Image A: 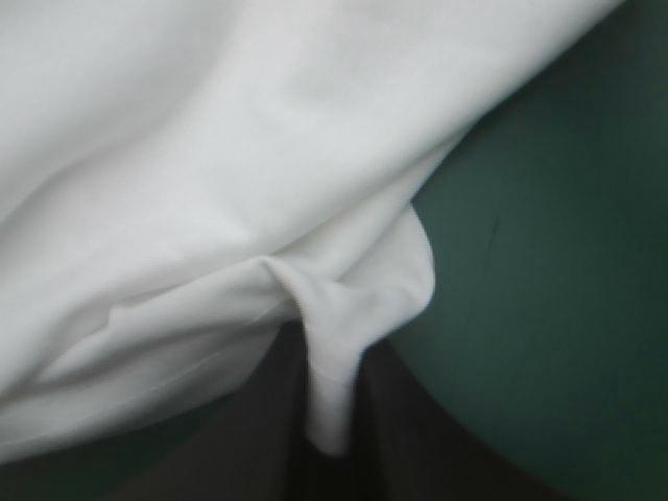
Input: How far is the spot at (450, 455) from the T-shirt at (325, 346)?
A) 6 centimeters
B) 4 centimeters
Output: B
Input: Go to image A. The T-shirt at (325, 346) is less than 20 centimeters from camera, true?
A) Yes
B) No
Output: A
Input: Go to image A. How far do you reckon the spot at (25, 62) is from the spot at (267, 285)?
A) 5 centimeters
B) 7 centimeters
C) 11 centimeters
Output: B
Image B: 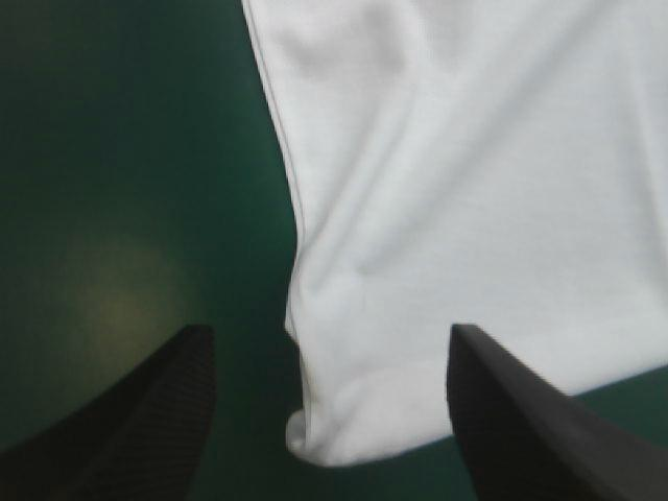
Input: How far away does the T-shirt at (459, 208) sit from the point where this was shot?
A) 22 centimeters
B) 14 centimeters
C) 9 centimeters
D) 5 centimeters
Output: A
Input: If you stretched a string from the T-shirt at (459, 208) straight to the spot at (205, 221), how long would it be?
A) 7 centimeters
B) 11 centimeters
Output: B
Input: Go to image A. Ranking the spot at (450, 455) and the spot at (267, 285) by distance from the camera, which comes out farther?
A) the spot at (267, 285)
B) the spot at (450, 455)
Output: A
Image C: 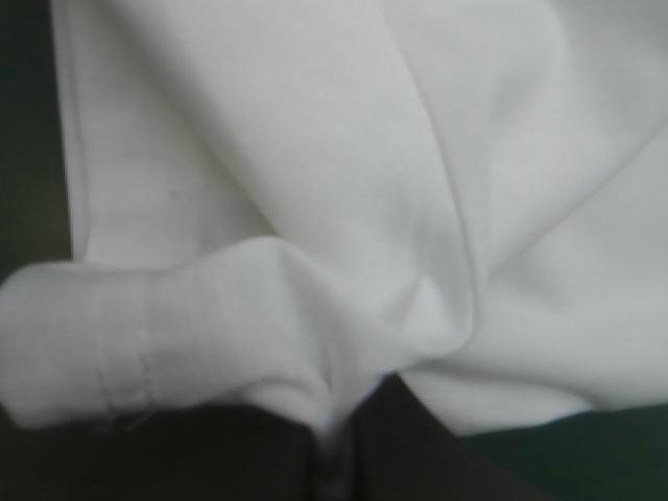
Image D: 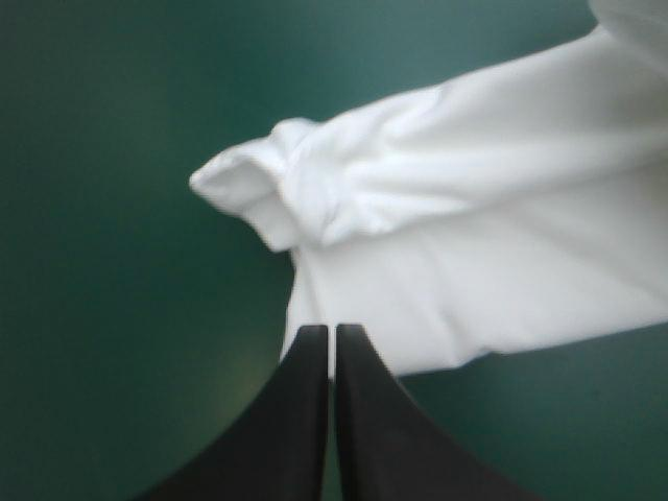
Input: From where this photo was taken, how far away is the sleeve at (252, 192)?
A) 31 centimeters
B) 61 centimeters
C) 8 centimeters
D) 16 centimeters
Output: A
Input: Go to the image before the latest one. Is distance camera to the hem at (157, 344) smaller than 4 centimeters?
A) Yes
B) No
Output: B
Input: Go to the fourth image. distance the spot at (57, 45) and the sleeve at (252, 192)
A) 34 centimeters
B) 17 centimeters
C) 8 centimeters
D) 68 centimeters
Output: B
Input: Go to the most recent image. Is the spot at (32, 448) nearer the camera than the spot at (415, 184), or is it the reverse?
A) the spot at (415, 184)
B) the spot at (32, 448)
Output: A
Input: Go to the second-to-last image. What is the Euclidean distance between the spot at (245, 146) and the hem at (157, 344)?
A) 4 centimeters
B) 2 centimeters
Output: A
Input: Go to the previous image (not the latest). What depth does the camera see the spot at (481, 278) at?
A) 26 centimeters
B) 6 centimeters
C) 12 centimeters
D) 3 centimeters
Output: C
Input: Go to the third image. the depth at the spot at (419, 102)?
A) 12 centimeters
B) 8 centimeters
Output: A
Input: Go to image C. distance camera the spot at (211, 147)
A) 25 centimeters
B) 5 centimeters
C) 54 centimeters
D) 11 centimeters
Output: D
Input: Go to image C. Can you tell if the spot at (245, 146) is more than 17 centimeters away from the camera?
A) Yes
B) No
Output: B
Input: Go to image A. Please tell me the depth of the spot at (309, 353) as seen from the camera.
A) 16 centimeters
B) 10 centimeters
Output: B
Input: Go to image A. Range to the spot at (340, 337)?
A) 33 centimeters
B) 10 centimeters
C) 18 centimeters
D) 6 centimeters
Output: B
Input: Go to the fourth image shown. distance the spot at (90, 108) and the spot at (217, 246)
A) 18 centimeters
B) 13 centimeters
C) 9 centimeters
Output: B
